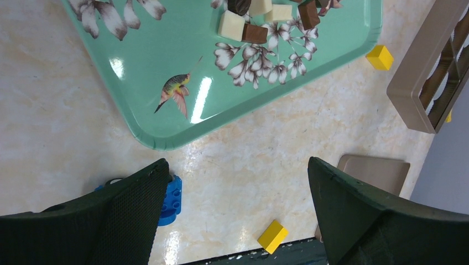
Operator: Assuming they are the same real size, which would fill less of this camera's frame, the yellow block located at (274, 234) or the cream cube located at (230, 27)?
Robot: the yellow block
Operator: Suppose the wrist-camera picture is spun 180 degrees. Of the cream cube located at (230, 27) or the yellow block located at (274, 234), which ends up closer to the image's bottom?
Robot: the cream cube
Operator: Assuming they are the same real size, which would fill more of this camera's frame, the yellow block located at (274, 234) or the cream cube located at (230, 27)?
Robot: the cream cube
